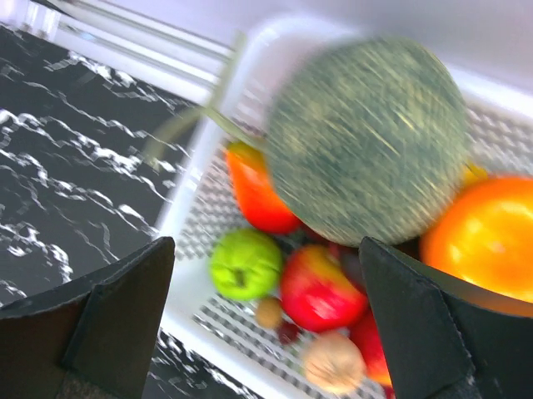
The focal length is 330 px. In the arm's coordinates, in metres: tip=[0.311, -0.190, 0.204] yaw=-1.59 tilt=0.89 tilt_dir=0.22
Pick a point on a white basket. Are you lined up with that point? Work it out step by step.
White basket: at (217, 327)
Going straight down, the gripper lands at: (320, 219)
Offset right in the image ≈ -0.073 m
Offset up in the image ≈ -0.086 m
Image right, in the arm's axes = (cos(yaw), sin(yaw)) = (cos(-1.59), sin(-1.59)) = (-0.019, -1.000)
Image up, in the arm's axes = (-sin(yaw), cos(yaw)) = (1.000, -0.019)
Move = offset right × image right + offset up × image up = -0.073 × (-0.019, -1.000) + (-0.086) × (1.000, -0.019) = (-0.085, 0.075) m
Target = tip + move = (0.311, -0.190) + (-0.085, 0.075) = (0.226, -0.115) m
Distance to move = √((-0.085)² + 0.075²) = 0.113 m
Lined up (within 0.02 m)? 0.113 ≥ 0.02, so no
